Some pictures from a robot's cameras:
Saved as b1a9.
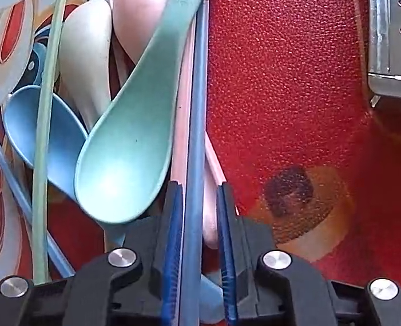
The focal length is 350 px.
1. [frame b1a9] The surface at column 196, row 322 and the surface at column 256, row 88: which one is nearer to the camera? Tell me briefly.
The surface at column 196, row 322, it seems.
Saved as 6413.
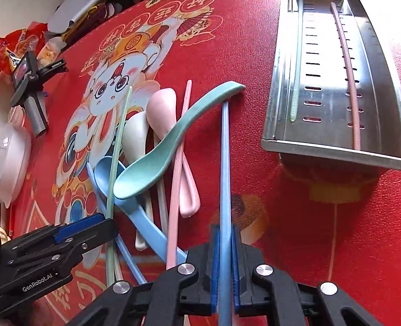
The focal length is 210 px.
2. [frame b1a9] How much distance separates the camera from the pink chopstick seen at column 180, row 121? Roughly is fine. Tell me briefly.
It's about 146 mm away.
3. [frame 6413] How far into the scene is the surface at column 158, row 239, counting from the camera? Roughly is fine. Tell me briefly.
Estimated at 153 mm.
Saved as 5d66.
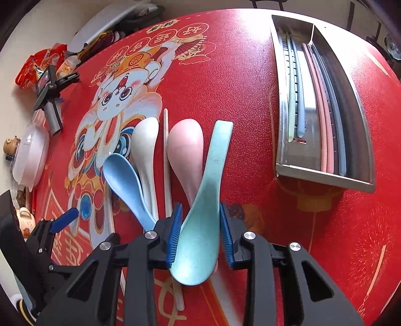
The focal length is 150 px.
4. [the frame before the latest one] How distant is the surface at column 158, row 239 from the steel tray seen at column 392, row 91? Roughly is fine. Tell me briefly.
Looks like 209 mm.
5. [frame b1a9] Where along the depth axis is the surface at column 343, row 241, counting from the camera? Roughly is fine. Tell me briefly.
Around 137 mm.
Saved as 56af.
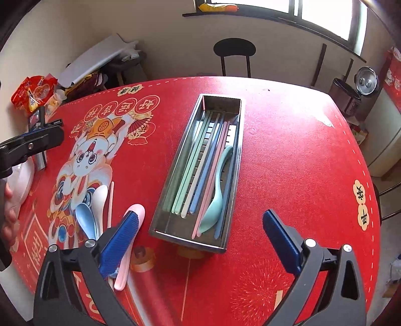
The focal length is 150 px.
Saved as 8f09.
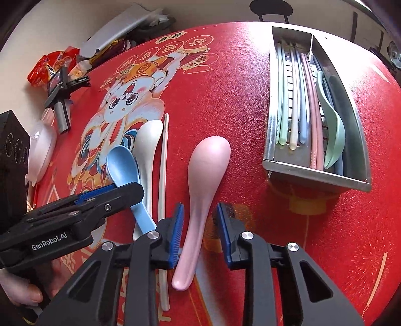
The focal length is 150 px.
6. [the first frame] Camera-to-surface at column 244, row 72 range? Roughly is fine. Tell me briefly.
Depth: 158 mm.
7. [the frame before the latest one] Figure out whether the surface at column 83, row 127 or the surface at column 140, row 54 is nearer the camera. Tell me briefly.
It's the surface at column 83, row 127.
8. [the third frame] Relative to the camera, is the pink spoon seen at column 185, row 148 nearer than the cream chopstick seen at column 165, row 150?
yep
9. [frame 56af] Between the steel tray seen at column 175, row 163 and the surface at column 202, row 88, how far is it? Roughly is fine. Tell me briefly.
277 mm
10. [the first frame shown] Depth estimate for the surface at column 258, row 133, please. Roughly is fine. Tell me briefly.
That's 153 mm.
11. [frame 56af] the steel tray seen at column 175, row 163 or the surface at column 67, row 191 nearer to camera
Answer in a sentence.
The steel tray seen at column 175, row 163 is nearer the lens.
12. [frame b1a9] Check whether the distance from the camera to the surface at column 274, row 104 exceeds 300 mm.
nope
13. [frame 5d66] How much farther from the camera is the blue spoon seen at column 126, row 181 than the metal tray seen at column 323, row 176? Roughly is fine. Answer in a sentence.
The blue spoon seen at column 126, row 181 is farther by 76 mm.
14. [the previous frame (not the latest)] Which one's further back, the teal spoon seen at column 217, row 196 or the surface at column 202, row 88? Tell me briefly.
The surface at column 202, row 88 is further away.
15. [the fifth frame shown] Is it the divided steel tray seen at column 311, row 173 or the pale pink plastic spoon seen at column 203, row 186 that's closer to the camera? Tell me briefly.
The divided steel tray.
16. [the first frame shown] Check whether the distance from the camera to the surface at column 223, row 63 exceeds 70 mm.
yep
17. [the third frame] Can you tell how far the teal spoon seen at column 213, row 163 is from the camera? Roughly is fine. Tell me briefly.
It's 122 mm away.
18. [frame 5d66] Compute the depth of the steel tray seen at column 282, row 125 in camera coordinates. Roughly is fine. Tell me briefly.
95 mm from the camera.
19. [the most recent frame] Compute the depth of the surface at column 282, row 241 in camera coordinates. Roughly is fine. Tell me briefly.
Roughly 105 mm.
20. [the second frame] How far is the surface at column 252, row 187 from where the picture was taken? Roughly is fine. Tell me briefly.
Roughly 154 mm from the viewpoint.
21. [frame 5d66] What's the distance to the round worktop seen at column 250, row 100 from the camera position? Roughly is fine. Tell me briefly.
I'd estimate 152 mm.
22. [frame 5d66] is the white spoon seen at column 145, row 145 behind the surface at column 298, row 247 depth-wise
yep
